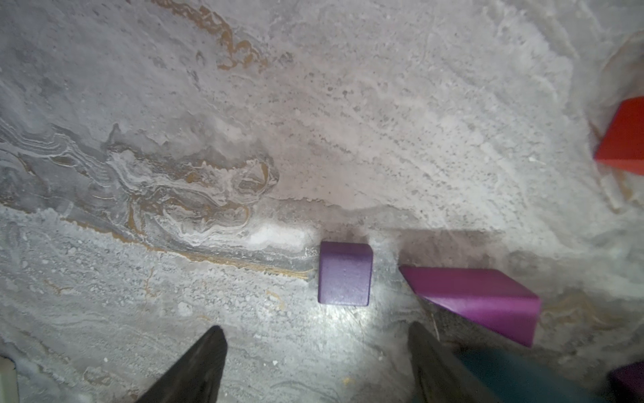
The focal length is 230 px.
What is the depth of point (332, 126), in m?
0.123
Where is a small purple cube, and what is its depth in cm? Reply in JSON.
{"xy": [345, 274], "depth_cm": 12.2}
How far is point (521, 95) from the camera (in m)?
0.115
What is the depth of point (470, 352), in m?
0.140
